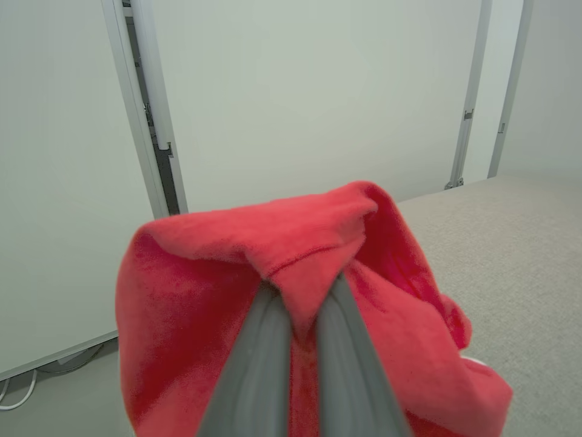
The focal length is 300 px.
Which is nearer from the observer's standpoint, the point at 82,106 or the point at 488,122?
the point at 82,106

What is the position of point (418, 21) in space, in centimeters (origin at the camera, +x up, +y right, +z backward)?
(56.1, 36.2, -80.3)

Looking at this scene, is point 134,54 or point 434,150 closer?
point 134,54

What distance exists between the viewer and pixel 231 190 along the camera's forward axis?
74.3 cm

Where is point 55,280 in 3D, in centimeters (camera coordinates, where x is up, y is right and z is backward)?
(-12.9, -48.8, -61.9)

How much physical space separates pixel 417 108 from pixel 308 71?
16.88 inches

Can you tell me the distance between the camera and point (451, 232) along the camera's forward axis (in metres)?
0.480

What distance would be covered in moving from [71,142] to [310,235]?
0.639 metres

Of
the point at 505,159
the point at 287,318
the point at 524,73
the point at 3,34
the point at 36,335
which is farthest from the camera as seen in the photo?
the point at 505,159

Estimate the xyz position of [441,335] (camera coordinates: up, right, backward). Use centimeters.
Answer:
(-3.7, 4.7, -9.0)

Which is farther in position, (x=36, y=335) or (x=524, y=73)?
(x=524, y=73)

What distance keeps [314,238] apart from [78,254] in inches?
27.80

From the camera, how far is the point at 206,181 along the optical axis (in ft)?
2.310

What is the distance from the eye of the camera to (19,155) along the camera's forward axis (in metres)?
0.518

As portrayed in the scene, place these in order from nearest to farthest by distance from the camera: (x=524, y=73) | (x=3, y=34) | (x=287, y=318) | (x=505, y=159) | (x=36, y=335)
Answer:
(x=287, y=318) < (x=3, y=34) < (x=36, y=335) < (x=524, y=73) < (x=505, y=159)

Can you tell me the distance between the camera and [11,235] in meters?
0.554

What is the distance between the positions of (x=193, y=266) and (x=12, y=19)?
630 mm

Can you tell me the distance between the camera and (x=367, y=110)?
2.761 ft

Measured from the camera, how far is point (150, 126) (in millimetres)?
619

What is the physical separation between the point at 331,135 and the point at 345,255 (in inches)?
30.57

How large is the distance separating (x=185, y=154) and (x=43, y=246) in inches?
12.92

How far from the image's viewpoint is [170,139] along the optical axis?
63.2 centimetres

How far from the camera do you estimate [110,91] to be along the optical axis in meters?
0.551
